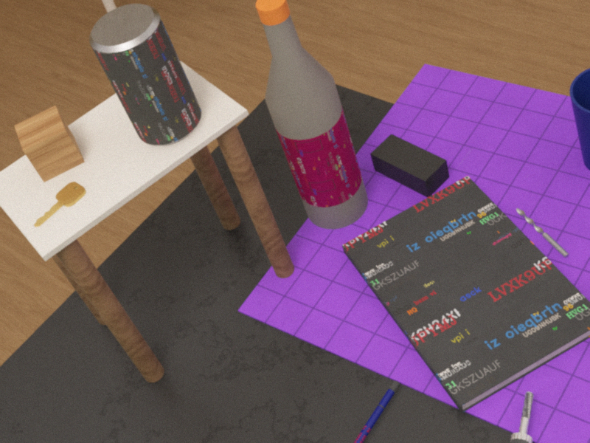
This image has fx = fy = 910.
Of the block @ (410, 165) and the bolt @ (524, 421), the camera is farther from the block.
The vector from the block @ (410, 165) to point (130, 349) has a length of 385 mm.
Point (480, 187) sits 1062 mm from the camera.
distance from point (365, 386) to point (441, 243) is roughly 185 mm
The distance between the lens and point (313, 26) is 2511 mm.
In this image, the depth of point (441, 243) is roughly 1005 mm.
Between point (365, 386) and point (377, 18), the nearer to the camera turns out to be point (365, 386).
